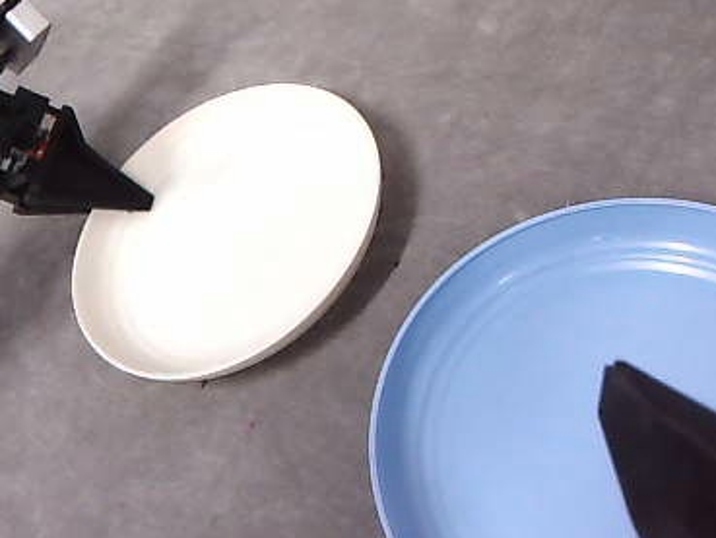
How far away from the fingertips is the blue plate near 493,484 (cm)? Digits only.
26.8
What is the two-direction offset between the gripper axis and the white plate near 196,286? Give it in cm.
left by 4.7; down by 16.3
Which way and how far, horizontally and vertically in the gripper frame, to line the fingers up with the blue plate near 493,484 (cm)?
right by 8.7; down by 17.3
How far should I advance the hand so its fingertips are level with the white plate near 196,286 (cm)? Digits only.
33.7
